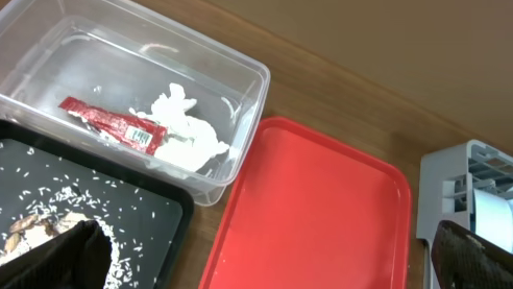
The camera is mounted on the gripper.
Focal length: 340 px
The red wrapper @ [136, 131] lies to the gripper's left.
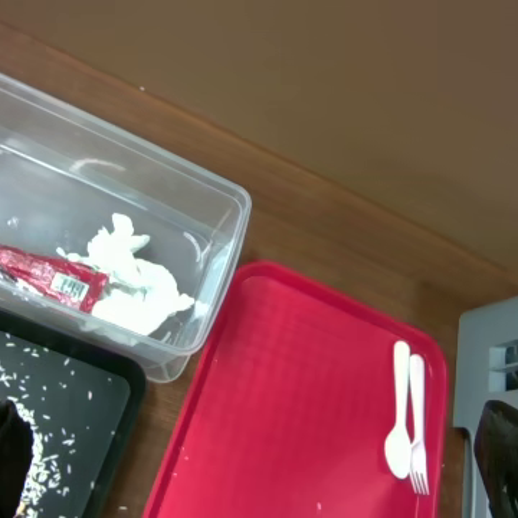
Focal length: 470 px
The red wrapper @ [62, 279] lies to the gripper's left.
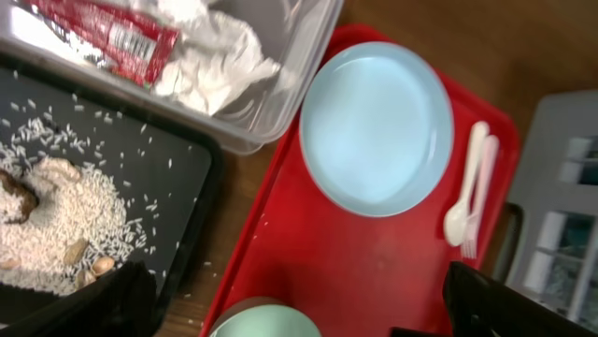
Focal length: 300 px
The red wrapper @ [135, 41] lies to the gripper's left.
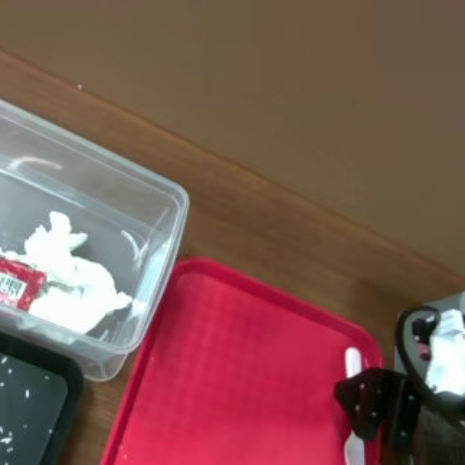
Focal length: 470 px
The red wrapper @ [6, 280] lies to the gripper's left.
